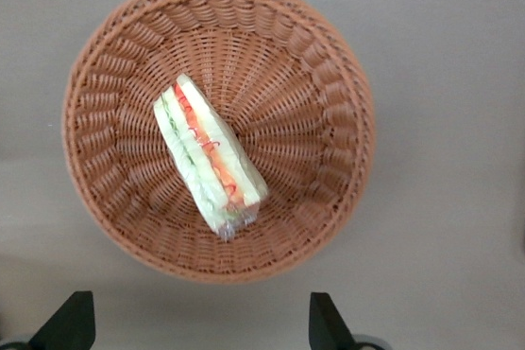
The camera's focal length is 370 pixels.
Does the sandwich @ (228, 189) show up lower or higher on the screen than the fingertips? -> Higher.
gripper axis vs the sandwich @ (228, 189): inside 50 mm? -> Yes.
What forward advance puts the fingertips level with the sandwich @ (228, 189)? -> About 13.3 cm.
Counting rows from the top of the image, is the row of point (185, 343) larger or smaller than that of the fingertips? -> Larger.
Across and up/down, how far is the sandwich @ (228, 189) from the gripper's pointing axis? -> Right: 1.0 cm; up: 2.3 cm.
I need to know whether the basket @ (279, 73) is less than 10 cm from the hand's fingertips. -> No.
